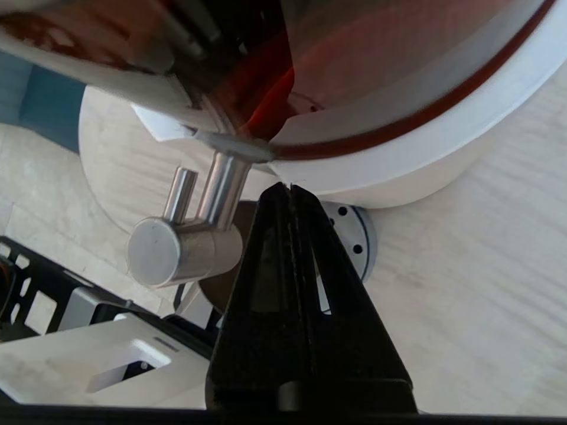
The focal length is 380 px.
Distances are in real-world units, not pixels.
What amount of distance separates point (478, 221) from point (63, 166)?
1.745 meters

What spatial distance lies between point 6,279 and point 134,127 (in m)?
0.382

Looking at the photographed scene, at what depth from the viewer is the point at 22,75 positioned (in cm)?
96.5

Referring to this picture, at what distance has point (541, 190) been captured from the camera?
317 mm

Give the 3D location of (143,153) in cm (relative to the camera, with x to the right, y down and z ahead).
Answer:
(-17.1, -7.1, 44.7)

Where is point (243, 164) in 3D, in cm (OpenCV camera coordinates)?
(-1.7, -1.9, 15.2)

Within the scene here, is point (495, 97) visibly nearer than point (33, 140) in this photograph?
Yes

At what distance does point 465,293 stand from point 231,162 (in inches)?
10.64

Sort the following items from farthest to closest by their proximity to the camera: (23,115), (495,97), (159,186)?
(23,115), (159,186), (495,97)

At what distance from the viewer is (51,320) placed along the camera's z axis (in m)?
0.569

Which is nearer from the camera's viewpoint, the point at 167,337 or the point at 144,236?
the point at 144,236

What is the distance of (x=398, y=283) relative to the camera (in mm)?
354

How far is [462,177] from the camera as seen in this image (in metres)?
0.337

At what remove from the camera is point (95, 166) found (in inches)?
18.75

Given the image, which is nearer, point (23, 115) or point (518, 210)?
point (518, 210)

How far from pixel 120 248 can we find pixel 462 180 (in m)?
1.435

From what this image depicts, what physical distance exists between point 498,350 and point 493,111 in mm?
275

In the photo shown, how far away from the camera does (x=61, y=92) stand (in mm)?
931

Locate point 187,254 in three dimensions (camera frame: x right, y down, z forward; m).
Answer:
(-0.034, 0.015, 0.132)

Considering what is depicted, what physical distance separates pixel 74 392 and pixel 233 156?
0.304m

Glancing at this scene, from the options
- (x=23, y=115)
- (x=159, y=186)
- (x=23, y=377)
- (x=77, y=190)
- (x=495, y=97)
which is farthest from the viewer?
(x=77, y=190)

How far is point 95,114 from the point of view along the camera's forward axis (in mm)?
473

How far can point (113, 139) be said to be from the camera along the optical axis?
464mm
